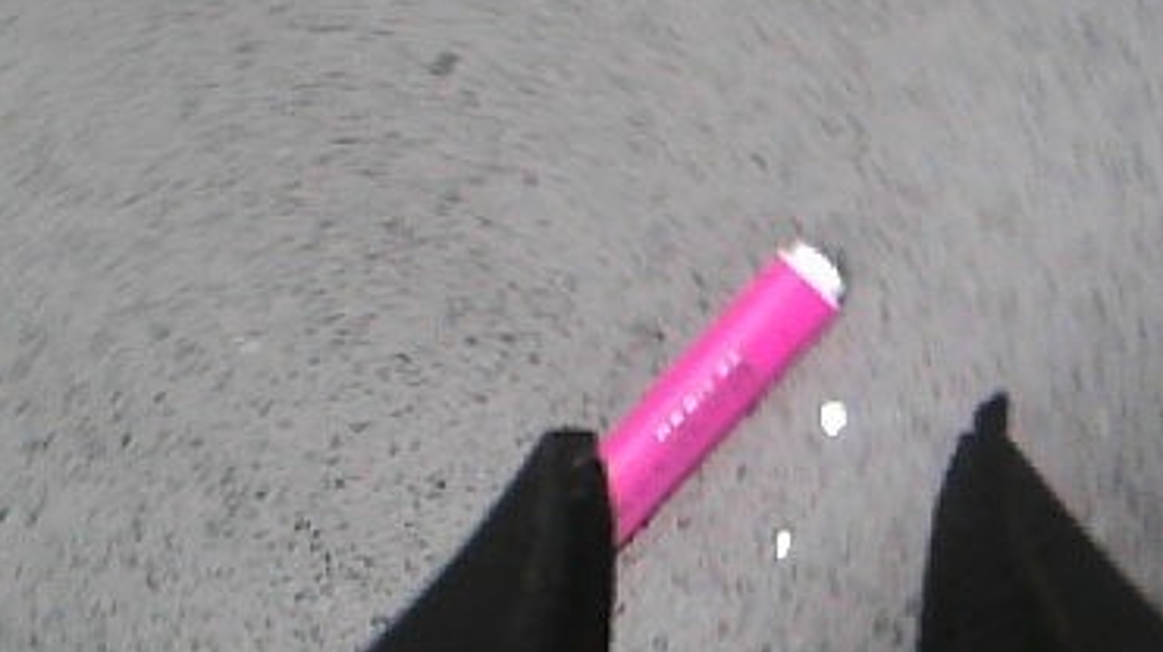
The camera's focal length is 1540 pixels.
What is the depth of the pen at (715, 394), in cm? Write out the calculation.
Actual size ≈ 1.6 cm
Opposite edges: (677, 359), (742, 418)
Apparent size = √((742 - 677)² + (418 - 359)²) = 88 px
Depth = focal length × actual size / apparent size = 1540 × 1.6 / 88 = 28.0 cm
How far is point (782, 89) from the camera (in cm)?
32.8
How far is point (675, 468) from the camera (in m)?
0.282
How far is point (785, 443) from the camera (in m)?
0.287
